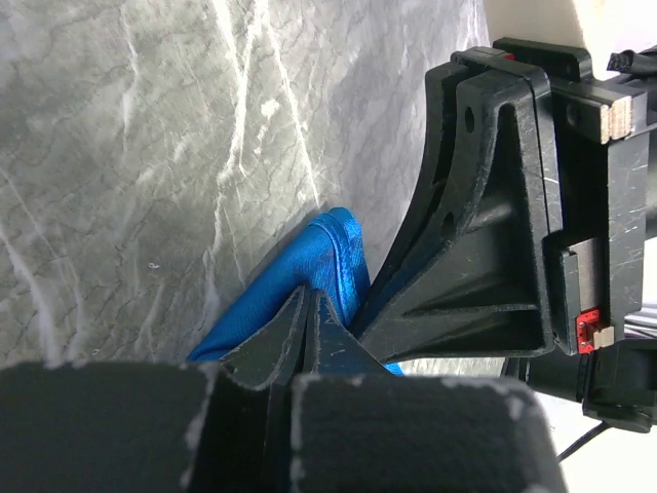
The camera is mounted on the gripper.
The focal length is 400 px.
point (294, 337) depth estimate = 95 mm
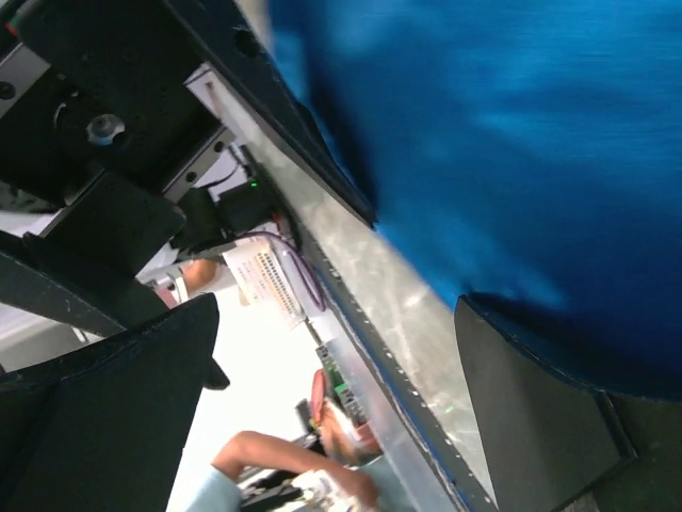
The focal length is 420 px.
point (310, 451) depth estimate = 1052 mm
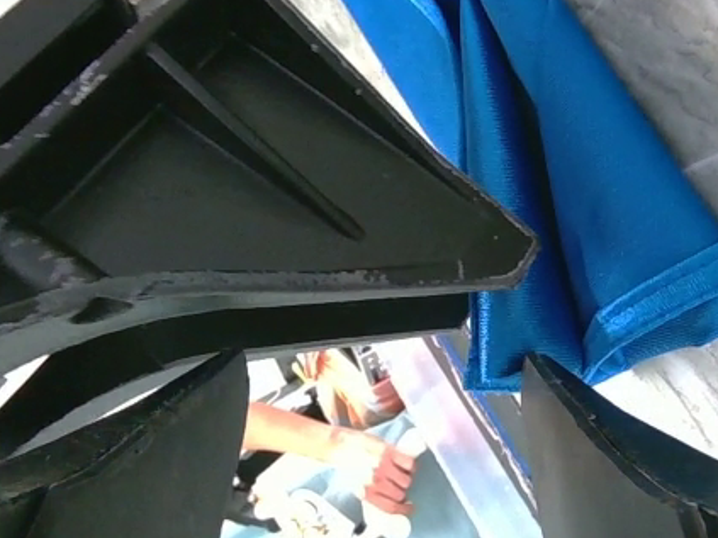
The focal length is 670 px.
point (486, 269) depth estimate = 126 mm
